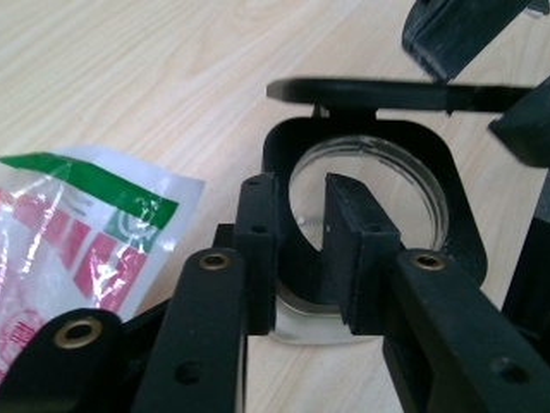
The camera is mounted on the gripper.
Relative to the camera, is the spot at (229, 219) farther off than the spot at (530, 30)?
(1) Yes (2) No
(2)
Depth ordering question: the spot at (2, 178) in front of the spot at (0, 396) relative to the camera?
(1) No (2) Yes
(1)
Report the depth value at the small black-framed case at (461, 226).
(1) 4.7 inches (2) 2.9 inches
(1)
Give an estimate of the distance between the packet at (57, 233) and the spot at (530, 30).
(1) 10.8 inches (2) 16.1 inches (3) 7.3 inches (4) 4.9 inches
(2)
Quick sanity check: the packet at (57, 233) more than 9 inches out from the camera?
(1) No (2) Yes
(1)
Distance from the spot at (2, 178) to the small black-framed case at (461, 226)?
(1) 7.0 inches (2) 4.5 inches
(1)
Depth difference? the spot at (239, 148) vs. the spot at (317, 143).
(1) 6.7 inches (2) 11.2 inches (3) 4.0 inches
(3)
